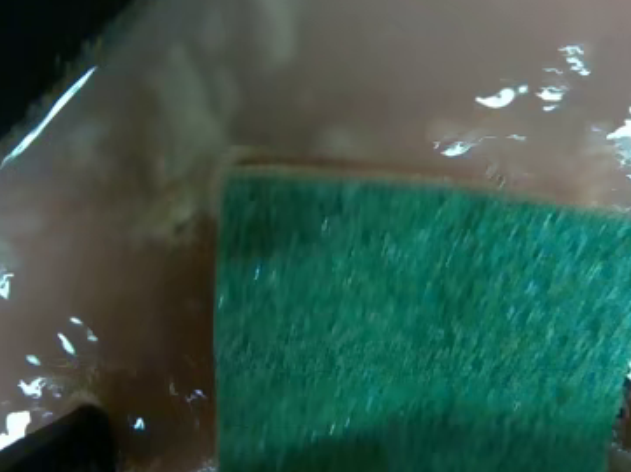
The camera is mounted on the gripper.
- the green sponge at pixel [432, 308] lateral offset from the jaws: 0.8 cm right.
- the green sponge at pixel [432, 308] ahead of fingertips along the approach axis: 0.6 cm.
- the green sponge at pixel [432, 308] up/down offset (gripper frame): 2.2 cm up.
